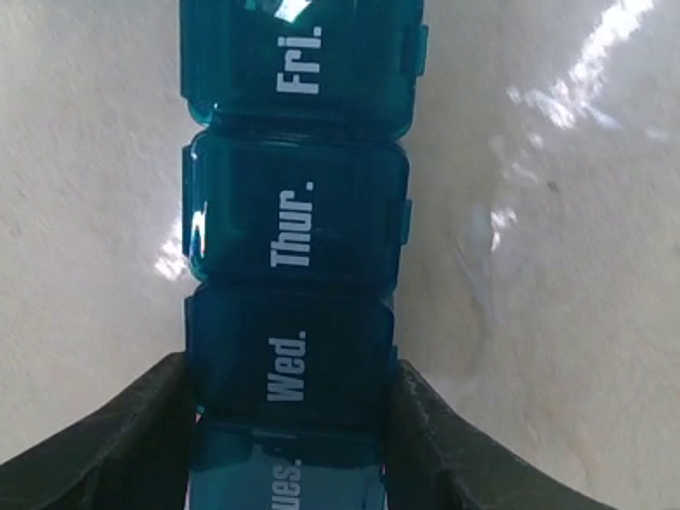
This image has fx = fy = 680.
How far into the scene is pixel (x=647, y=295), counting from the camera (centimeters)?
Around 14.4 cm
Determine whether pixel (x=287, y=356) is positioned farther from the camera than pixel (x=550, y=483). Reply YES or NO.
YES
whats closer to the camera pixel (x=507, y=82) or pixel (x=130, y=450)
Pixel (x=130, y=450)
Along the viewing direction, how far away is pixel (x=398, y=413) (centimeters)?
Around 12.0 cm
Straight-line distance, pixel (x=398, y=413) to pixel (x=287, y=356) (centimeters)?
Around 2.3 cm
